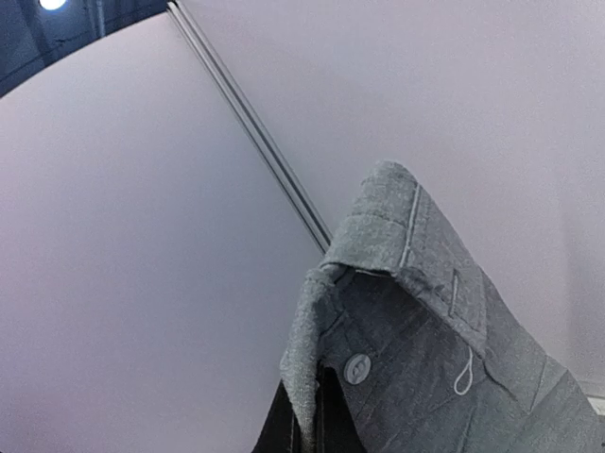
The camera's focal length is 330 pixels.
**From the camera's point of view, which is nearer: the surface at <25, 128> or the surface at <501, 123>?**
the surface at <501, 123>

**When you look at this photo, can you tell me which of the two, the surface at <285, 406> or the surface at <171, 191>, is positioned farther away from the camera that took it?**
the surface at <171, 191>

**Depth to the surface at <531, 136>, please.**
about 25.8 cm

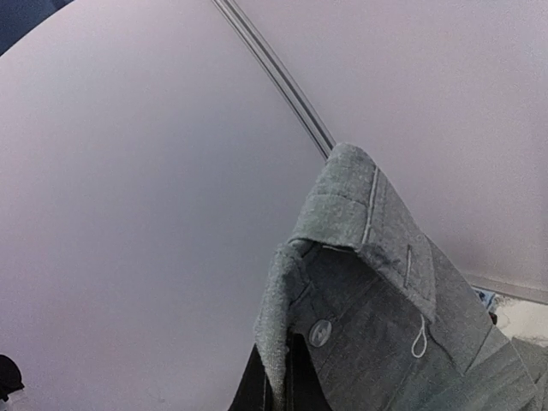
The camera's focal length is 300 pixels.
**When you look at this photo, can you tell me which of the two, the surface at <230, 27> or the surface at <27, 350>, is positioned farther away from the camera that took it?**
the surface at <230, 27>

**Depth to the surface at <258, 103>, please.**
about 59.7 cm

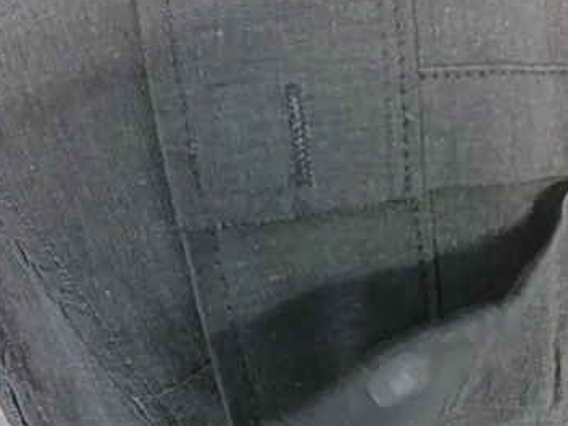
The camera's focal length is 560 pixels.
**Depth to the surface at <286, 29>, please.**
about 11.1 cm

